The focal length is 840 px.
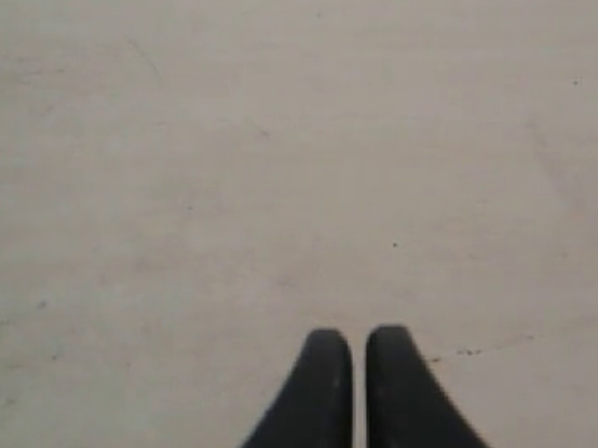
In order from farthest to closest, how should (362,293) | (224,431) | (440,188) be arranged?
(440,188) → (362,293) → (224,431)

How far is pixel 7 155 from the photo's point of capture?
0.48 metres

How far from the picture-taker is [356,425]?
0.10m

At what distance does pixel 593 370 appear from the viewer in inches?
13.13

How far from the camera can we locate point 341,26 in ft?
1.92

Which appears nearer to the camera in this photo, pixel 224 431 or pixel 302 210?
pixel 224 431

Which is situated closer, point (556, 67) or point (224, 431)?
point (224, 431)

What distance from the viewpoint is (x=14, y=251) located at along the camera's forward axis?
41.2 cm

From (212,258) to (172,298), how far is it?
0.098 ft

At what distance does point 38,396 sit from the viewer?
34.3 cm

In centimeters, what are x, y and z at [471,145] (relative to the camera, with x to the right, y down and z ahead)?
(9.6, -4.4, 46.1)

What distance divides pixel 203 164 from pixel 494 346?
194 millimetres

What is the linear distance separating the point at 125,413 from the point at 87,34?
34.0 cm

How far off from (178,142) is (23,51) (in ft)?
0.55

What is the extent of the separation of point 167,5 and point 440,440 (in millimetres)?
581

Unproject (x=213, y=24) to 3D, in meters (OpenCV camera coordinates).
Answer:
(-0.061, -0.142, 0.596)

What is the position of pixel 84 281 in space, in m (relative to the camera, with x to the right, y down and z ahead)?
(-0.096, 0.026, 0.393)

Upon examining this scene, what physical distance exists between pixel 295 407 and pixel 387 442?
0.038 ft

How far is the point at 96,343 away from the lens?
1.191ft

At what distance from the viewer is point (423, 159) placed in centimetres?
45.2

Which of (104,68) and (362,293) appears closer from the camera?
(362,293)

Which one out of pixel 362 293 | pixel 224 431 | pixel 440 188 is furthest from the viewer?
pixel 440 188

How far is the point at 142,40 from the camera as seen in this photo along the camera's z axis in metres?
0.58
